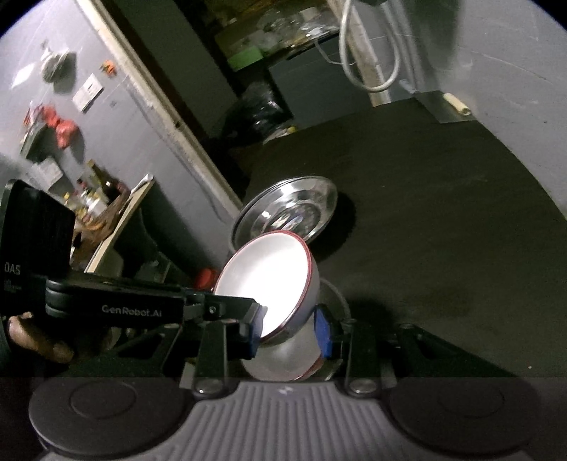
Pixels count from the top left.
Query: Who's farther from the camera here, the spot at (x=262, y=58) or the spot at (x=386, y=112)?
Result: spot at (x=262, y=58)
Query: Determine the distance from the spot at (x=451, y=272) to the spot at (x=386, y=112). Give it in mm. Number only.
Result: 436
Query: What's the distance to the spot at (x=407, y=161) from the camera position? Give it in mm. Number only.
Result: 371
